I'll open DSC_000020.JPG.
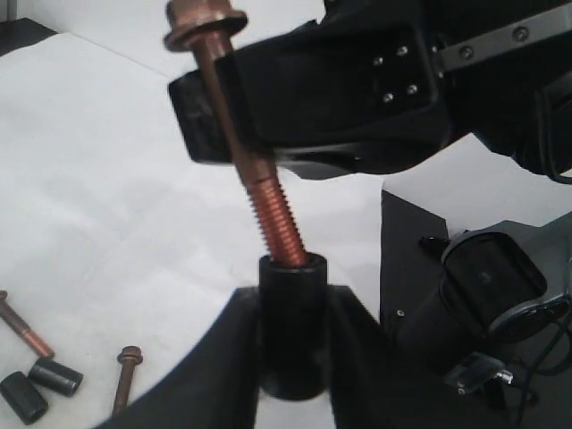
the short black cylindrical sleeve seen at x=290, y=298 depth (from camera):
10.3 cm
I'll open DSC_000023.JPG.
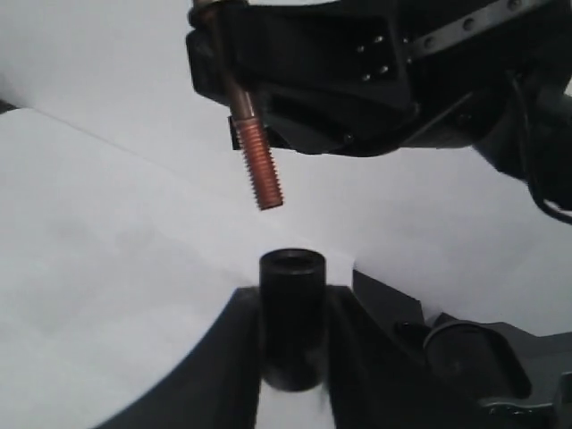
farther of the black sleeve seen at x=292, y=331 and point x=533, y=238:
point x=533, y=238
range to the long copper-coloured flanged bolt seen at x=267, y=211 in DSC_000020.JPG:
10.7 cm
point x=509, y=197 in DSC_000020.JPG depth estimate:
66.0 cm
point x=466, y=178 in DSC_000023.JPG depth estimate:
56.8 cm
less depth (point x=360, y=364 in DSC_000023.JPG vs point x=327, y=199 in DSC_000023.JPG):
point x=360, y=364 in DSC_000023.JPG
